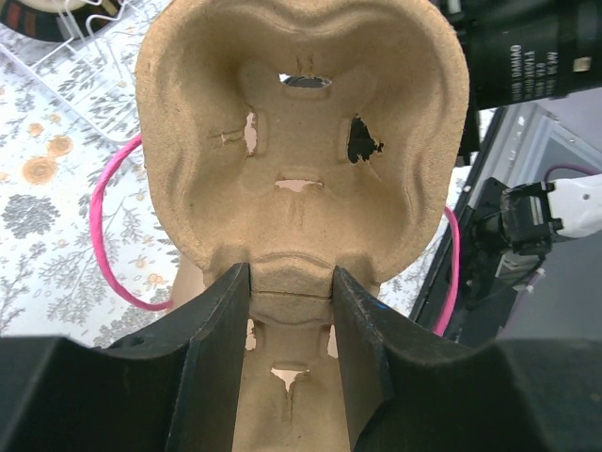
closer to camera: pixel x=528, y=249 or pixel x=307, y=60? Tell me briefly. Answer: Should be pixel x=307, y=60.
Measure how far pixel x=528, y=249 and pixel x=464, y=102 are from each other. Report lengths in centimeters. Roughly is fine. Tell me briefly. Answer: About 43 centimeters apart.
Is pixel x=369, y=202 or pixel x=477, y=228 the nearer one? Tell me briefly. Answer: Pixel x=369, y=202 is closer.
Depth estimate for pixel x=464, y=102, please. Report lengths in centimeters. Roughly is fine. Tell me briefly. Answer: It's roughly 11 centimeters from the lens.
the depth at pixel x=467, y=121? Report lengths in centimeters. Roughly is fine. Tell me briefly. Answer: 18 centimeters, roughly.
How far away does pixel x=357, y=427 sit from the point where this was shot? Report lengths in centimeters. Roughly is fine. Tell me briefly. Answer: Looks like 8 centimeters.
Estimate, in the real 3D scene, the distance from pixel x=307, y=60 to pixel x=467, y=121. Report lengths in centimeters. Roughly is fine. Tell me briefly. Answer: roughly 10 centimeters
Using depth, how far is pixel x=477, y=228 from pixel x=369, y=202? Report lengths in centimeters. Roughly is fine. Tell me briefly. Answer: About 48 centimeters, straight-line.
